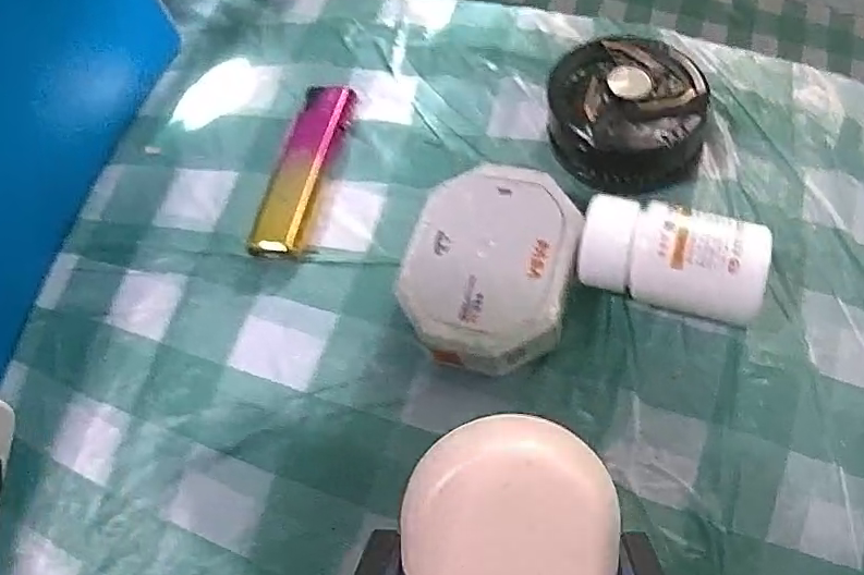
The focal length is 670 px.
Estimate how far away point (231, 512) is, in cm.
20.9
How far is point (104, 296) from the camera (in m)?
0.243
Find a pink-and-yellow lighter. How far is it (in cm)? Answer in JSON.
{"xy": [315, 138], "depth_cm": 24.2}
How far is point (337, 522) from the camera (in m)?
0.205
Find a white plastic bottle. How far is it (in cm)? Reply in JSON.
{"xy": [684, 260], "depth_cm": 18.8}
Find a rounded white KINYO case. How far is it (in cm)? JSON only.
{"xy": [509, 506], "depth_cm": 10.3}
